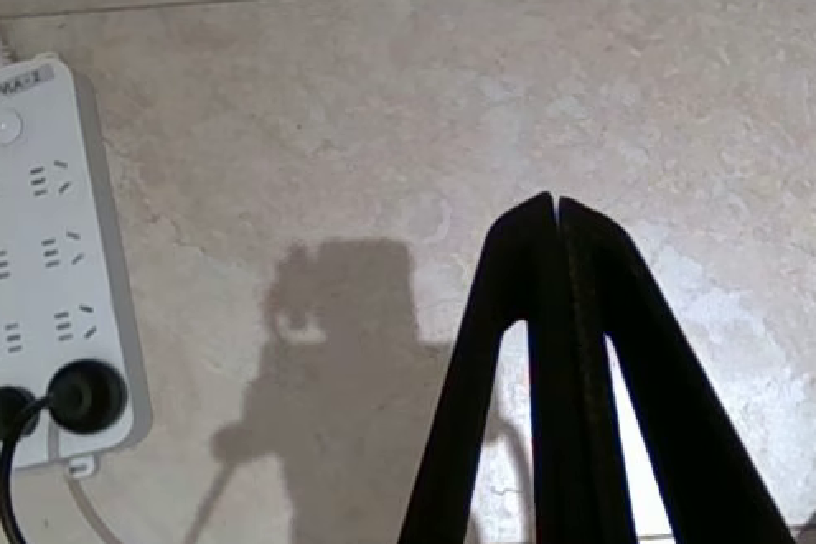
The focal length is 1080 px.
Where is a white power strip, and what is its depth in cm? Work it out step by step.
Pixel: (35, 254)
Edge pixels: (1, 68), (70, 459)
Span in pixels = √((70 − 1)² + (459 − 68)²) = 397 px
True span ≈ 22.5 cm
Depth = focal length × true span / span in pixels = 1080 × 22.5 / 397 = 61.2 cm
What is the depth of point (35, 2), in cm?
64.8
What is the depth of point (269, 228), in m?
0.630
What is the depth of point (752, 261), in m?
0.622
